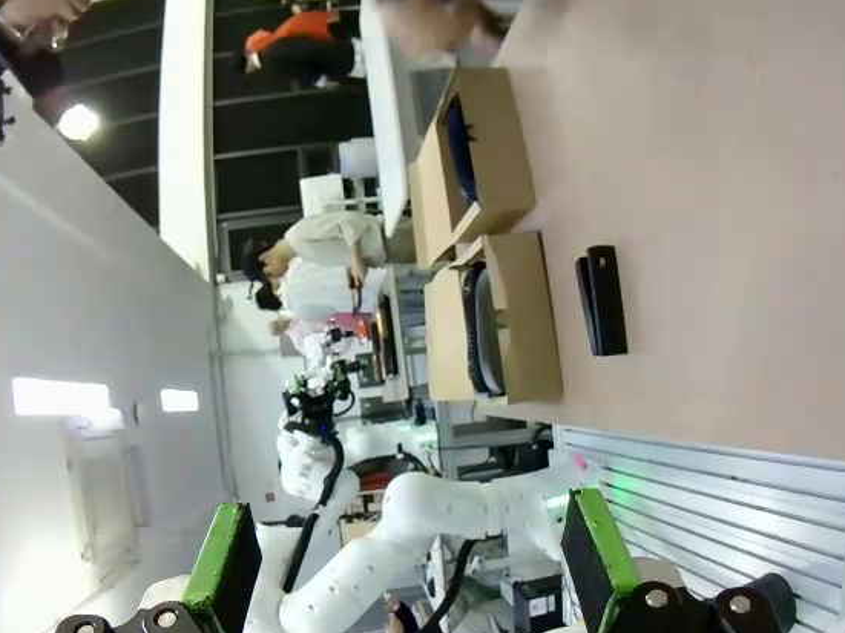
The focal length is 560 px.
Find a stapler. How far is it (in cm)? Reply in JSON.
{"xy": [601, 298], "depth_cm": 57.0}
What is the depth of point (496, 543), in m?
2.601
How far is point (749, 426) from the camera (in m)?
0.376
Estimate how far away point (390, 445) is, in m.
2.582
